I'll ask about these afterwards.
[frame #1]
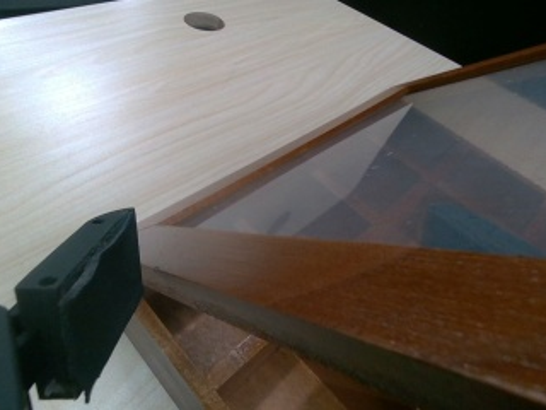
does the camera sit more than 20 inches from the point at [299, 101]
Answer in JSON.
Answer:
{"result": false}
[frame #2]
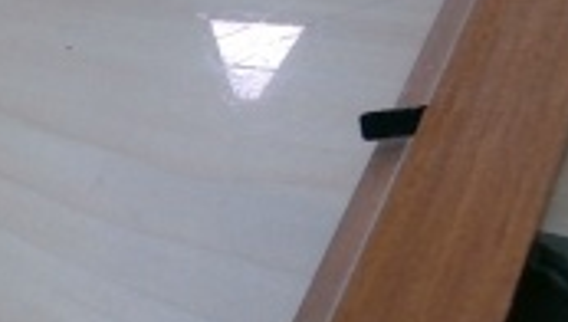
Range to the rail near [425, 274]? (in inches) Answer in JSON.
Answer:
{"result_in": 3.0}
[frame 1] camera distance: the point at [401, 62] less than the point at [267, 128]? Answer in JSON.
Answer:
{"result": false}
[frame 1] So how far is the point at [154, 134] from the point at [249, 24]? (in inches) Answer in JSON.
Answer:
{"result_in": 9.8}
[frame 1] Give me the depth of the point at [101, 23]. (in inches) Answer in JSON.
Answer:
{"result_in": 15.3}
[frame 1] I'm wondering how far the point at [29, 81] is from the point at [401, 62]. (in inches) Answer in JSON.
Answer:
{"result_in": 16.6}
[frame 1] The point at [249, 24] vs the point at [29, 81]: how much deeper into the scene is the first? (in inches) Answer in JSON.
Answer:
{"result_in": 6.4}
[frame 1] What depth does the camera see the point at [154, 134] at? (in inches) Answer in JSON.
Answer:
{"result_in": 11.5}
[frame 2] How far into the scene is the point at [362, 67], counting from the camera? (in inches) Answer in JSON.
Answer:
{"result_in": 5.7}
